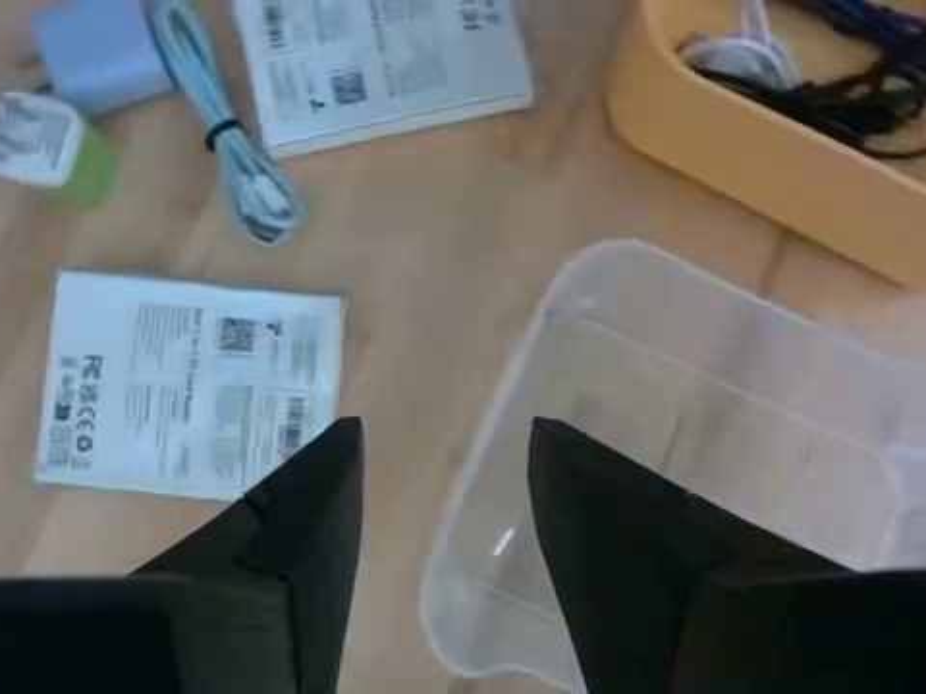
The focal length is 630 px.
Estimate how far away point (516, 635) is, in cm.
24.8
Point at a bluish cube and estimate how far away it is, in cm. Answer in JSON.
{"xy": [105, 47], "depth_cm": 23.5}
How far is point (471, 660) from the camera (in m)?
0.246
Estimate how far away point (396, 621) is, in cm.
24.1
